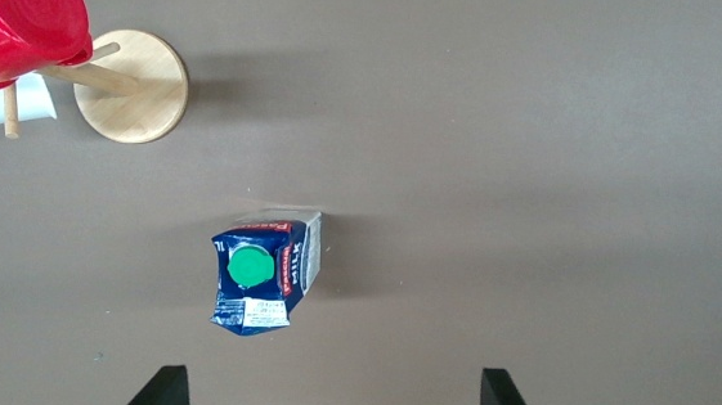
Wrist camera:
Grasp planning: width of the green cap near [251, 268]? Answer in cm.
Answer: 3.6
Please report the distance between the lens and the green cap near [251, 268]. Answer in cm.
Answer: 38.9
